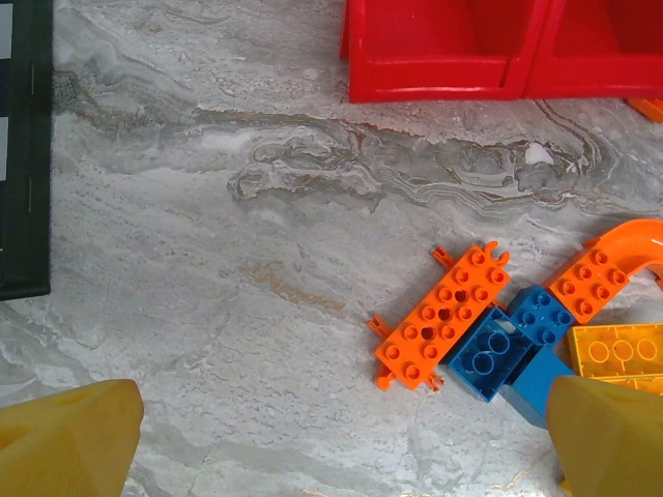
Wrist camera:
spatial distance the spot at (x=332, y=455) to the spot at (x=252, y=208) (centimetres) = 16.2
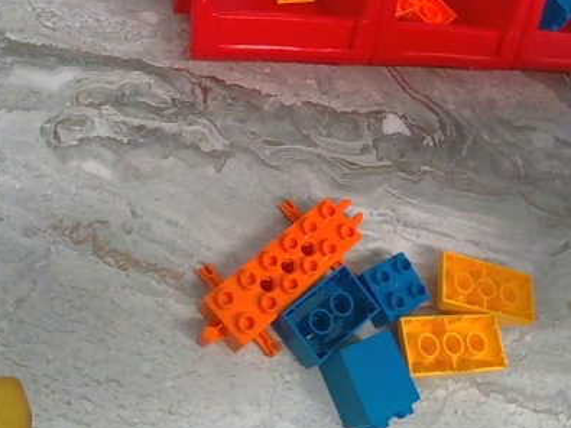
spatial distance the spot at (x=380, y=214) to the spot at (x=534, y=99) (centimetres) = 19.4
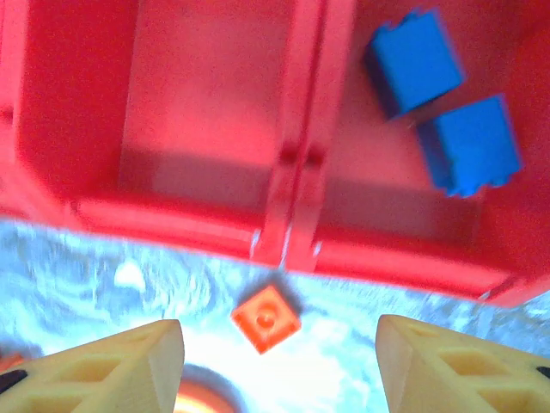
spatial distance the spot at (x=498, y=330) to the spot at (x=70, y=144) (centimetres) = 26.2
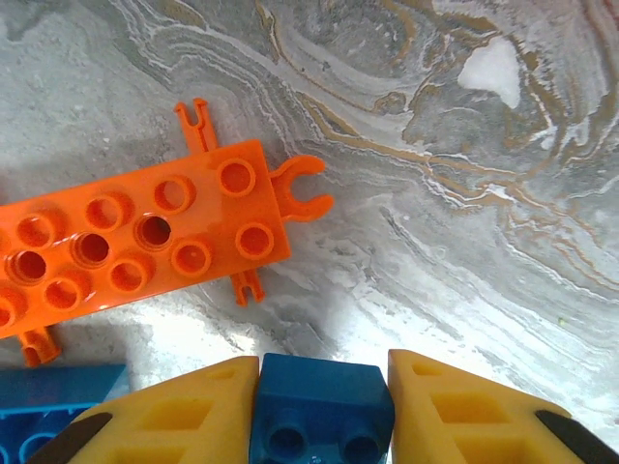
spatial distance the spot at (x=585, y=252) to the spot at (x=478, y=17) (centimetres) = 8.7
